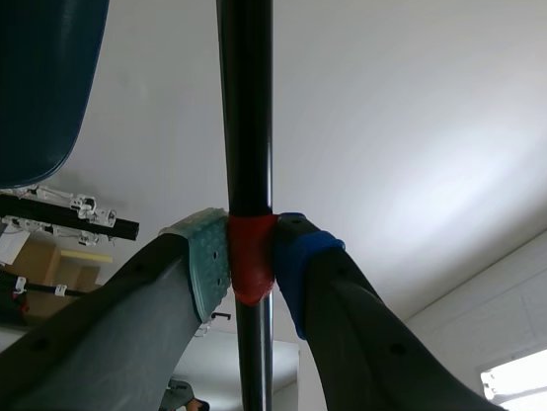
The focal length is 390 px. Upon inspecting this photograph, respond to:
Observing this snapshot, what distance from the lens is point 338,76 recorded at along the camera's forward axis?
3.884 feet

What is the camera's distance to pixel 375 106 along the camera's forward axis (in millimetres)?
1264

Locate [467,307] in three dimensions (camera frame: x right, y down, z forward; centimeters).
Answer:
(109.3, 57.6, 211.2)

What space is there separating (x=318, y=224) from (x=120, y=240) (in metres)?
0.999

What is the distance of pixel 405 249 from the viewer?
193.6 centimetres

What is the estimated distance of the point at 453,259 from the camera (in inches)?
77.97

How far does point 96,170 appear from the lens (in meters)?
1.593

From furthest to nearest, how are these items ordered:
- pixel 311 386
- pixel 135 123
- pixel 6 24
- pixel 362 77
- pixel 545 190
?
pixel 311 386, pixel 545 190, pixel 135 123, pixel 362 77, pixel 6 24

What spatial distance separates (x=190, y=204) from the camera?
1737 millimetres

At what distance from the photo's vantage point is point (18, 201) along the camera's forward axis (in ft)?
5.255

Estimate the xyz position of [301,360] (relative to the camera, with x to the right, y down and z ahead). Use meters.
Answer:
(0.187, 1.025, 2.531)

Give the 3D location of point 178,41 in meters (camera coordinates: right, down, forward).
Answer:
(-0.274, -0.474, 1.129)

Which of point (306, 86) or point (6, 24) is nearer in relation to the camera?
point (6, 24)

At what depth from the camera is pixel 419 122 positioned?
1.301m

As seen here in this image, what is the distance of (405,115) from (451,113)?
152mm

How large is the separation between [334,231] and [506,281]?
928mm

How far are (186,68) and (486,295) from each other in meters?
1.854

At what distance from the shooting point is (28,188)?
60.07 inches

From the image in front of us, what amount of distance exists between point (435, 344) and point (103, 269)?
2.022 meters

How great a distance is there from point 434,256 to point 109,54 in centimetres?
171.0

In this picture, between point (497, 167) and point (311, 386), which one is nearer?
point (497, 167)

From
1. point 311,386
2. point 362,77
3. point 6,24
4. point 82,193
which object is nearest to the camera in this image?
point 6,24

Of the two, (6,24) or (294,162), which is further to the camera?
(294,162)
